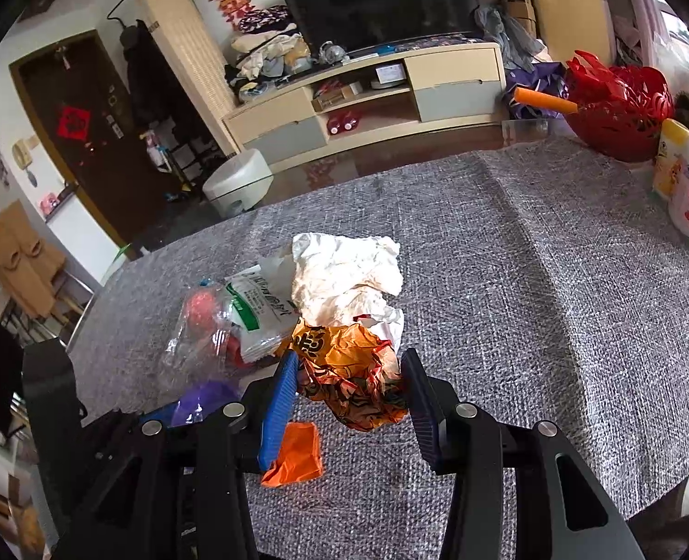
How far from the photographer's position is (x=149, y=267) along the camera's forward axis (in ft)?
1.48

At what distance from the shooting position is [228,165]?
1.31 m

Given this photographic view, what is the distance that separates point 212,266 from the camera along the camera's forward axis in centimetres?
35.1

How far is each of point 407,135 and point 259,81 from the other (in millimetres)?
930

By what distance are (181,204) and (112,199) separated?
60.9 cm

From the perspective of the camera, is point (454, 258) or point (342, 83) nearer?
point (454, 258)

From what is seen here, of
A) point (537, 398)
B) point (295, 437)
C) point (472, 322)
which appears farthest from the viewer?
point (472, 322)

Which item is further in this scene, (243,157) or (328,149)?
(328,149)

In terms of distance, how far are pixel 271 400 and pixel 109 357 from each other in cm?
42.3

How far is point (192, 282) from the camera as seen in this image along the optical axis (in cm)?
34.6

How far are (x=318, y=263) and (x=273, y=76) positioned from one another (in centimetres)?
168.9

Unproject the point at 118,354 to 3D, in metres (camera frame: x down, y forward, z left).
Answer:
(0.107, 0.312, 0.336)

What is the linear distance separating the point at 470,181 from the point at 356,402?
0.27m

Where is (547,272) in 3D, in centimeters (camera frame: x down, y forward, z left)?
(-0.7, 17.8, -15.6)

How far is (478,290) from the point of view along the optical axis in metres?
0.20

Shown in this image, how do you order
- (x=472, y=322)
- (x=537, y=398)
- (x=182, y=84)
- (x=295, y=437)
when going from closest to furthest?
1. (x=537, y=398)
2. (x=295, y=437)
3. (x=472, y=322)
4. (x=182, y=84)

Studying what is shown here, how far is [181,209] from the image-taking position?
6.214ft

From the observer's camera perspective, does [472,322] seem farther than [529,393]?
Yes

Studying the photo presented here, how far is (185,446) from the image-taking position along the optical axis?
0.203ft

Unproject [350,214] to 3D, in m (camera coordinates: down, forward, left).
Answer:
(-0.074, 0.316, -0.007)

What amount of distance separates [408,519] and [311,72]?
1775mm

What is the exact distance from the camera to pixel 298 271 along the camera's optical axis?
174 millimetres

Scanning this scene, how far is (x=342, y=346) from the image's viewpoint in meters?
0.12
